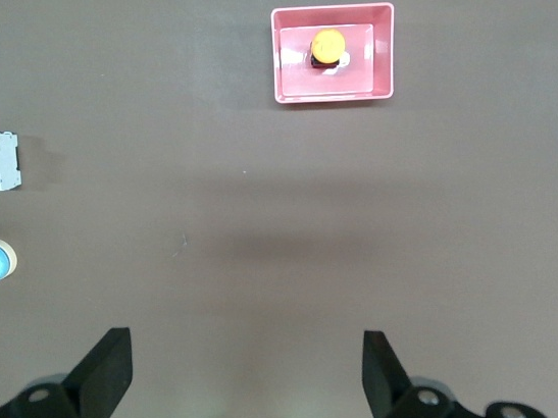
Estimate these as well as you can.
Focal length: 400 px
Operator: Compute the up-down displacement of the yellow cap located at column 327, row 47 from the gripper's pointing axis in the gripper frame. No need to be exact.
Robot: 0.20 metres up
Operator: How much distance separates the camera from the yellow cap located at column 327, row 47? No need to be exact.
Robot: Around 0.46 metres
Operator: need to line the fingers up with the yellow cap located at column 327, row 47, which way, left or right?
Robot: Right
